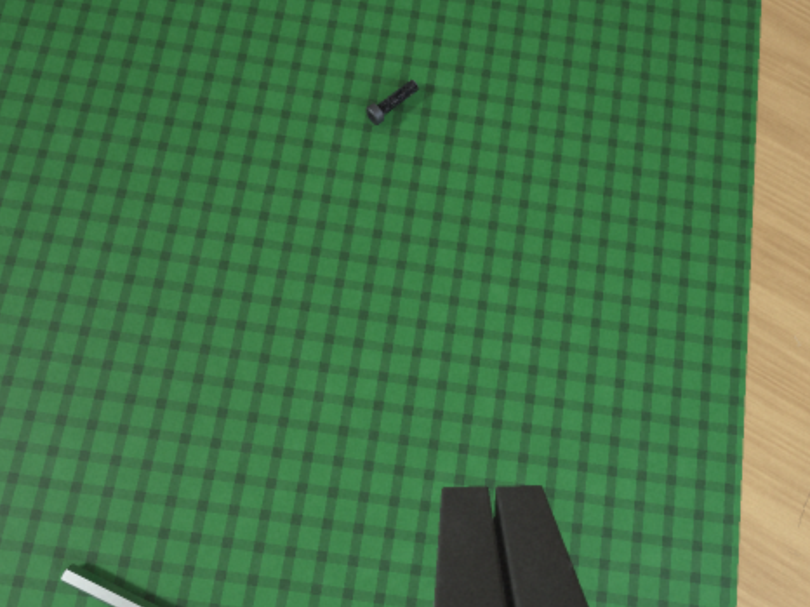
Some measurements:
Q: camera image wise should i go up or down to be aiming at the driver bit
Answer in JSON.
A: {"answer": "down"}
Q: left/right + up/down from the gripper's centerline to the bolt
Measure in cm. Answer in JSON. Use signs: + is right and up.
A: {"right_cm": -2.1, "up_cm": 3.8}
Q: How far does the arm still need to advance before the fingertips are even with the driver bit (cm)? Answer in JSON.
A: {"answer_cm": 7.4}
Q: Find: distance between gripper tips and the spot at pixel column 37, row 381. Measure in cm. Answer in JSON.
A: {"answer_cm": 19.9}
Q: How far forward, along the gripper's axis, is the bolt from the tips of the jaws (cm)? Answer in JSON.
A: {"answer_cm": 19.6}
